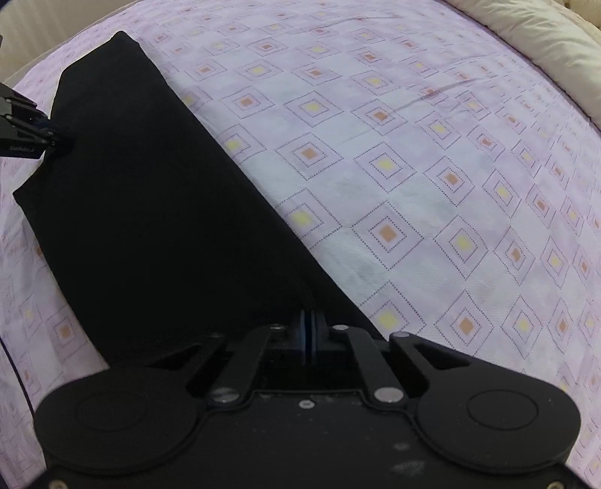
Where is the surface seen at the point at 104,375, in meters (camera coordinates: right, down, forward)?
(-0.053, 0.034, 0.052)

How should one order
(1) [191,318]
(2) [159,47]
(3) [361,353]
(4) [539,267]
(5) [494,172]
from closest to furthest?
(3) [361,353] → (1) [191,318] → (4) [539,267] → (5) [494,172] → (2) [159,47]

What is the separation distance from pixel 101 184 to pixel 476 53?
0.548 metres

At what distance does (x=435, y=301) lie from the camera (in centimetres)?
17.3

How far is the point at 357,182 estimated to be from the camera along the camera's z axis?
0.208m

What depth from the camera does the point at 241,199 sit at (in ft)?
0.552

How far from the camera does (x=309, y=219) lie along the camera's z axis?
0.195m

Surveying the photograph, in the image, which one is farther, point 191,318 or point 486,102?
point 486,102

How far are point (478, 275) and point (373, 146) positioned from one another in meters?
0.137

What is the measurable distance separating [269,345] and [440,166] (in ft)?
0.684

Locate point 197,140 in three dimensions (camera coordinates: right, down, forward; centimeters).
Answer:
(-9.1, -8.8, 20.3)

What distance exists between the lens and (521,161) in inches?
8.84

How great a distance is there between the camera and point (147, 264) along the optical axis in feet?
0.489

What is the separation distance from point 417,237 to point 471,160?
110 mm

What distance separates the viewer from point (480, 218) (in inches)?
7.76

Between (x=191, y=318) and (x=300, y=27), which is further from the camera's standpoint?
(x=300, y=27)

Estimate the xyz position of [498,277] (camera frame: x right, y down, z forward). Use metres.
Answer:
(0.149, 0.023, 0.178)

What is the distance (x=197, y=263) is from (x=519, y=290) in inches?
9.33

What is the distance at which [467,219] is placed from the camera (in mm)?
197

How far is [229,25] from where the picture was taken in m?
0.331

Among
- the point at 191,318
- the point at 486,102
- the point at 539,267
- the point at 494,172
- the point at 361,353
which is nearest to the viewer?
the point at 361,353

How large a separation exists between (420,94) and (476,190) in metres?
0.130

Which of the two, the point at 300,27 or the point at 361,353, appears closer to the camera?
the point at 361,353
